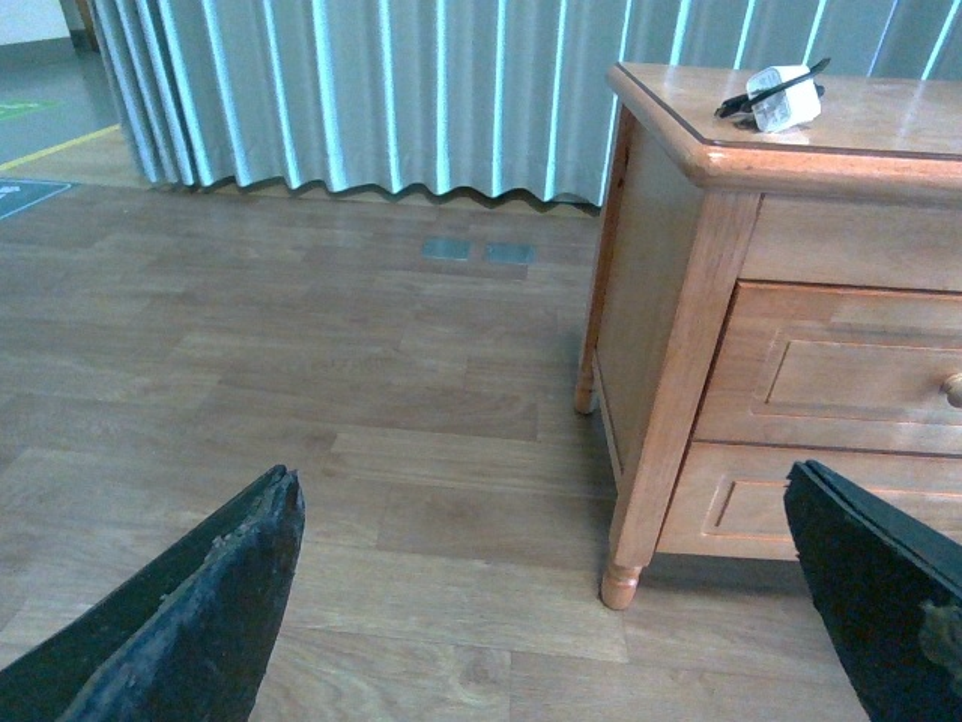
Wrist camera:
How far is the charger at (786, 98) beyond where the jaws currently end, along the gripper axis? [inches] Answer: Roughly 13.3 in.
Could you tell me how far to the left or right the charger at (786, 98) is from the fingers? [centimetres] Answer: Right: 18.7 cm.
